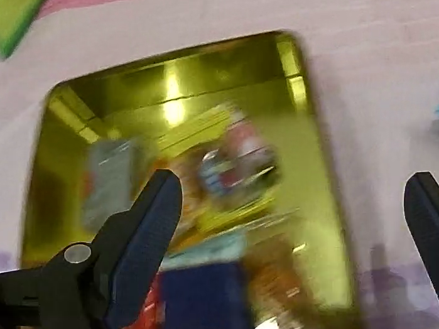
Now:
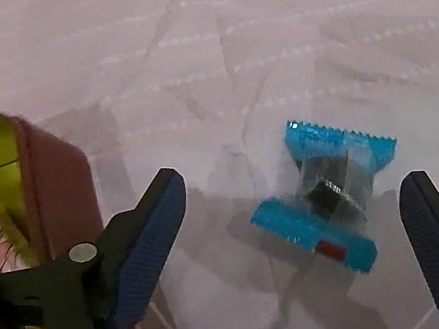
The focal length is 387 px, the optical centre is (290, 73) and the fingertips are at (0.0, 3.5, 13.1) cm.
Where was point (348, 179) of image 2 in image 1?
out of view
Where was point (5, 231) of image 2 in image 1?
[248, 119]
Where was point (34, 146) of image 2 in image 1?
[305, 57]
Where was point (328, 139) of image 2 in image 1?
out of view
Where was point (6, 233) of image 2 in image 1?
[249, 120]
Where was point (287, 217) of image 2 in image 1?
out of view
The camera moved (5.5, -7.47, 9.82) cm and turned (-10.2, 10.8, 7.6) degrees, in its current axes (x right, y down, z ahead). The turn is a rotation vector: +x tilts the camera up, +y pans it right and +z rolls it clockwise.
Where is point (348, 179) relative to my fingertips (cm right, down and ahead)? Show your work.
Same point in image 1: out of view, so can't triangulate
Depth by eye ~ 12.8 cm
Right of the camera = (x - centre x) * depth / focal length = (348 - 290) * 12.8 / 387 = 1.9 cm
Down from the camera = (y - centre y) * depth / focal length = (179 - 73) * 12.8 / 387 = 3.5 cm
From the fingertips = (right, down, depth) - fingertips = (1.9, 3.5, 12.8) - (0.0, 3.5, 13.1) = (1.9, 0.0, -0.3) cm
Between the fingers? maybe
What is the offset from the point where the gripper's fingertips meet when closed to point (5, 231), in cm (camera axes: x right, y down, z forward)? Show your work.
Same point in image 1: (248, 119)
Lens distortion: too large to triangulate
Depth by eye ~ 12.4 cm
Right of the camera ~ -12.4 cm
Down from the camera ~ 6.9 cm
From the fingertips = (right, down, depth) - fingertips = (-12.4, 6.9, 12.4) - (0.0, 3.5, 13.1) = (-12.4, 3.4, -0.7) cm
Between the fingers? no
